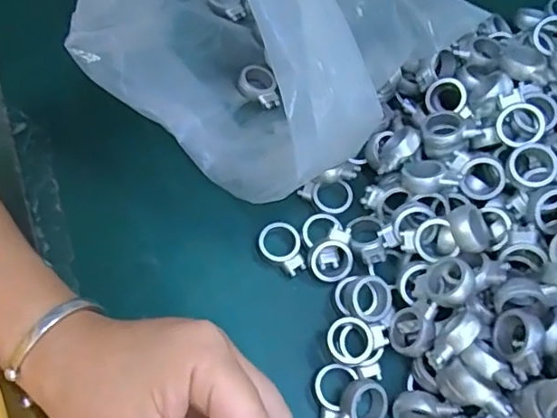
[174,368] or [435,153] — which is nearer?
[174,368]

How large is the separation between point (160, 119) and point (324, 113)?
12.2 cm

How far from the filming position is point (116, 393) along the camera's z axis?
0.690 feet

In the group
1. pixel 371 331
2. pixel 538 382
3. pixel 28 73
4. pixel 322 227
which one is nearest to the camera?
pixel 538 382

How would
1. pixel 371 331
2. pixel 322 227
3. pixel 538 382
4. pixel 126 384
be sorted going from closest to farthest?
pixel 126 384
pixel 538 382
pixel 371 331
pixel 322 227

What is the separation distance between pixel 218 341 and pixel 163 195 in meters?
0.149

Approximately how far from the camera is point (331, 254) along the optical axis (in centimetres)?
33.8

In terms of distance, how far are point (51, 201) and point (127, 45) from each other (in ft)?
0.365

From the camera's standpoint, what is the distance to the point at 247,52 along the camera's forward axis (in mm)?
382

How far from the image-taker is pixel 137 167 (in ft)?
1.183

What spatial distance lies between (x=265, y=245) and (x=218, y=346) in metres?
0.123

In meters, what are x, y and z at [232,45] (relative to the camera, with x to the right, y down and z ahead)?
(-0.031, -0.110, 0.375)

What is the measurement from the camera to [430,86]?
358mm

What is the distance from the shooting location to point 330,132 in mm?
274

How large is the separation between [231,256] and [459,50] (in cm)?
19.7

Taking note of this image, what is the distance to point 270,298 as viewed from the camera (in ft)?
1.108

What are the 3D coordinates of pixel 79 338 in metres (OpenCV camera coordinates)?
(-0.083, 0.054, 0.229)

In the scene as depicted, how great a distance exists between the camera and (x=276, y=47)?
248mm

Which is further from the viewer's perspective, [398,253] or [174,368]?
[398,253]

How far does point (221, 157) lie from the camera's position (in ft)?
1.138

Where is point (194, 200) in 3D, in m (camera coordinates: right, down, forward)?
(-0.053, -0.005, 0.352)

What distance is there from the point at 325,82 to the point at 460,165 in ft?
0.366

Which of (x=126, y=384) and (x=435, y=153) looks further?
(x=435, y=153)
